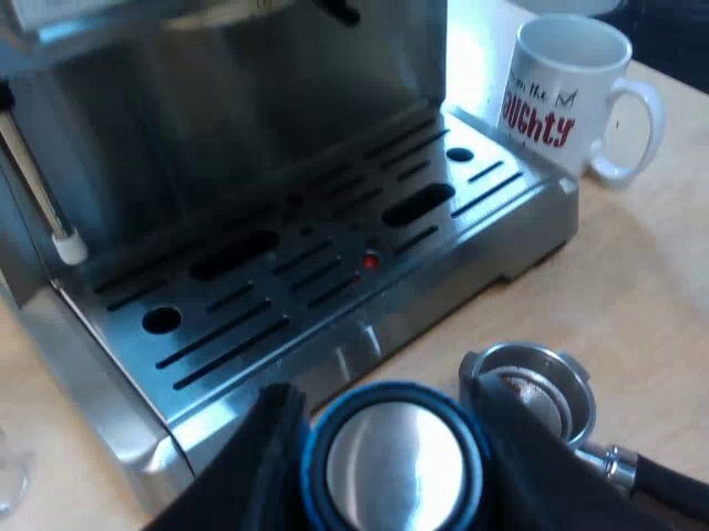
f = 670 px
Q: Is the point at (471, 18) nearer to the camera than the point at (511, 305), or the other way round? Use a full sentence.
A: Between the point at (511, 305) and the point at (471, 18), the lens is nearest to the point at (511, 305).
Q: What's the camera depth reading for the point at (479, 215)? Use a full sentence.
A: The point at (479, 215) appears at a camera distance of 40.3 cm.
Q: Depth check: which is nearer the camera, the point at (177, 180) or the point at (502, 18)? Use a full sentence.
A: Of the point at (177, 180) and the point at (502, 18), the shallower in depth is the point at (177, 180).
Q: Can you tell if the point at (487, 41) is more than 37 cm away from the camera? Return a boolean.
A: true
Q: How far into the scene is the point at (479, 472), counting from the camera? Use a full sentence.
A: Looking through the camera, the point at (479, 472) is about 9.0 cm away.
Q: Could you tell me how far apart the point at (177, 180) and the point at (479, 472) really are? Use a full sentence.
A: Going straight from the point at (177, 180) to the point at (479, 472) covers 31.4 cm.
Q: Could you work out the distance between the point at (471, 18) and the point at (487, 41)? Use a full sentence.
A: The vector from the point at (471, 18) to the point at (487, 41) has a length of 5.0 cm.
